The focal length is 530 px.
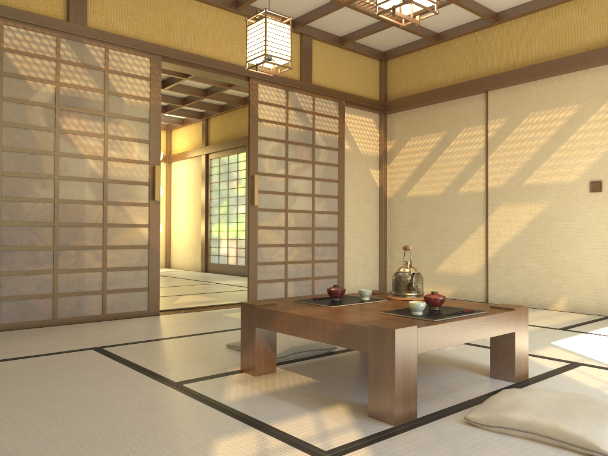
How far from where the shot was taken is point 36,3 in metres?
4.05

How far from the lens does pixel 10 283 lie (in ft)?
12.5

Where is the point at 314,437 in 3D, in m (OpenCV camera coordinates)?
(0.04, 0.71, 1.80)

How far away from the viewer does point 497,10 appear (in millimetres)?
5359

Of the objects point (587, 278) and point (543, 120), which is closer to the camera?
point (587, 278)

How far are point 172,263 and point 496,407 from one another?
972cm

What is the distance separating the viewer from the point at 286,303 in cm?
271

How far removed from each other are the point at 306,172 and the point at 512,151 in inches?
83.6

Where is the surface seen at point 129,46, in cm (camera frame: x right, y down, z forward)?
(-145, -152, 439)

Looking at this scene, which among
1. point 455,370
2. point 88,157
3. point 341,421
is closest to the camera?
point 341,421

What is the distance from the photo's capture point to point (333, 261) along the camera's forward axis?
5.93 m

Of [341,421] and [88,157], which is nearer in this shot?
[341,421]

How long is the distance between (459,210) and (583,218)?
1327 millimetres

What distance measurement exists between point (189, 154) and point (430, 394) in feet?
29.0

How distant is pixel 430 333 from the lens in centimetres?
204

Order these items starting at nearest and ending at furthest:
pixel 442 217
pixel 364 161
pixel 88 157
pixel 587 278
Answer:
pixel 88 157 < pixel 587 278 < pixel 442 217 < pixel 364 161

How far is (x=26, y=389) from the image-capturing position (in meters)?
2.34

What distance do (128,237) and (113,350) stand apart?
1466 mm

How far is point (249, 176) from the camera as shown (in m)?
5.20

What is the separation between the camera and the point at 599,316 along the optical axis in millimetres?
4540

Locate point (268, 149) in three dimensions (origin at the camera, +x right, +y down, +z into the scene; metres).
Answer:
(-0.37, -0.79, 5.35)

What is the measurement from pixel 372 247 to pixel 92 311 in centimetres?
345

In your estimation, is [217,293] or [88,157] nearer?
[88,157]
